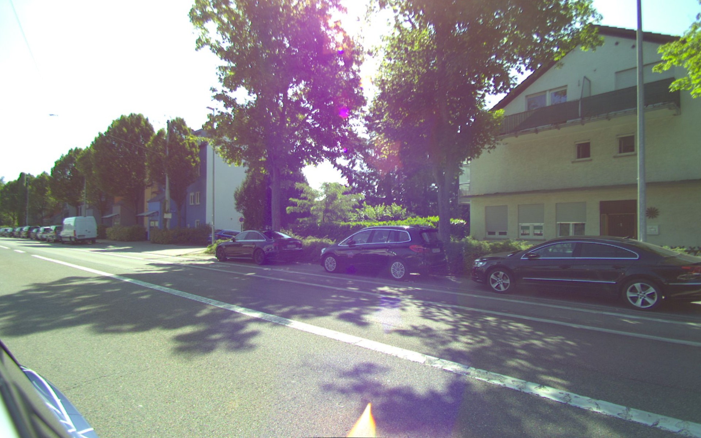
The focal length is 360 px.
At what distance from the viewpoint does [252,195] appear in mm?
25249

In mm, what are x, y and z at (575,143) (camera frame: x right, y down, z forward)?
(10687, -3340, 16865)

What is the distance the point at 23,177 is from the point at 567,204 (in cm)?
9052

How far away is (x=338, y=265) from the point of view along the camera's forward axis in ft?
40.9

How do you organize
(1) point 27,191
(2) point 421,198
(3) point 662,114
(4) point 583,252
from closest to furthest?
(4) point 583,252 → (3) point 662,114 → (2) point 421,198 → (1) point 27,191

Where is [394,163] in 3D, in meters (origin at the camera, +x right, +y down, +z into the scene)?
(4.57, -4.90, 34.01)

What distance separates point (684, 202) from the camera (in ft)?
45.7

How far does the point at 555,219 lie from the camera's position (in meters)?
17.4

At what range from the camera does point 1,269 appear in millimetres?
12673

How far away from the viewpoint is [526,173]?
725 inches

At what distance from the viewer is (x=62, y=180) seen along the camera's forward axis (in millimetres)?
51485

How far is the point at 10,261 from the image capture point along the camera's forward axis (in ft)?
51.3

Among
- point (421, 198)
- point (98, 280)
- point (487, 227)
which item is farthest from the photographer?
point (421, 198)

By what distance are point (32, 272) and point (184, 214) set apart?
26.3m

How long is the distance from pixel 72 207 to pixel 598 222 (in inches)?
2498

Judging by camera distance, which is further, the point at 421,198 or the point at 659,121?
the point at 421,198

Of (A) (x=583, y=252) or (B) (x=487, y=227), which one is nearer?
(A) (x=583, y=252)

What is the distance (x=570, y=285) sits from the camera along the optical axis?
308 inches

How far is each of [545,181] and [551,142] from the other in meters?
1.86

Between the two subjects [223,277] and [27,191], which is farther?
[27,191]

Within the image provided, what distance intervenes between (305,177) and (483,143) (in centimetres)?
1765

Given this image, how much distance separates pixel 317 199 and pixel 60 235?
31.1 metres

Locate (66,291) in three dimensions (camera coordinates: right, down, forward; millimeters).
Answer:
(-6305, 1612, 8261)
